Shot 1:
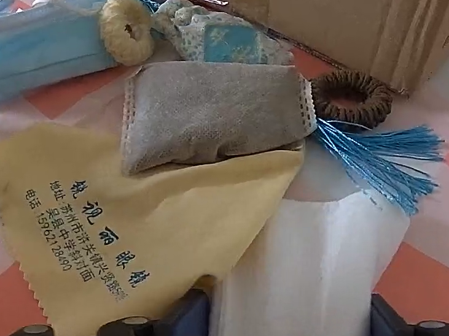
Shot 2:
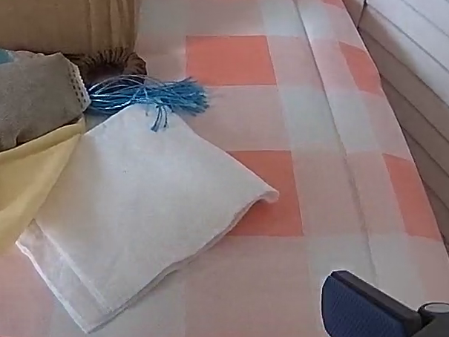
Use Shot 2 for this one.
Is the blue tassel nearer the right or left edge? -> left
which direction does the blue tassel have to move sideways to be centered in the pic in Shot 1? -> left
